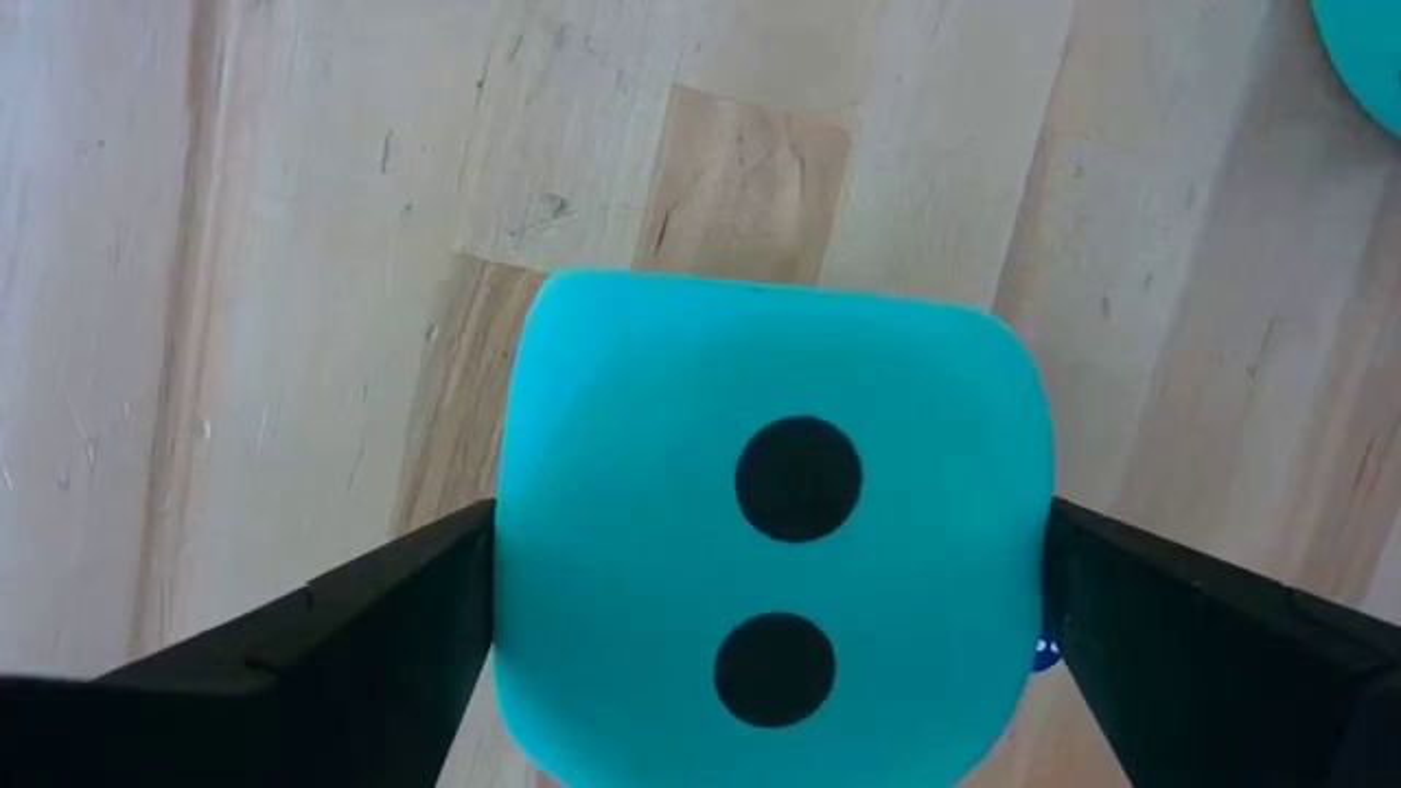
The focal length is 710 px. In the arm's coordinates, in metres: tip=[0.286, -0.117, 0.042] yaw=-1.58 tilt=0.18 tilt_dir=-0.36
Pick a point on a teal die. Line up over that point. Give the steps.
Teal die: at (771, 557)
Where the gripper would land: (772, 523)
Error right in the picture: about -0.002 m
Error up in the picture: about 0.001 m
Picture right, in the arm's axes = (cos(yaw), sin(yaw)) = (cos(-1.58), sin(-1.58)) = (-0.009, -1.000)
Picture up, in the arm's axes = (-sin(yaw), cos(yaw)) = (1.000, -0.009)
Move = error right * picture right + error up * picture up = -0.002 * (-0.009, -1.000) + 0.001 * (1.000, -0.009) = (0.001, 0.002) m
Target = tip + move = (0.286, -0.117) + (0.001, 0.002) = (0.287, -0.115) m
Distance to move = sqrt(0.001^2 + 0.002^2) = 0.002 m
Already lined up (within 0.02 m)? 0.002 < 0.02, so yes
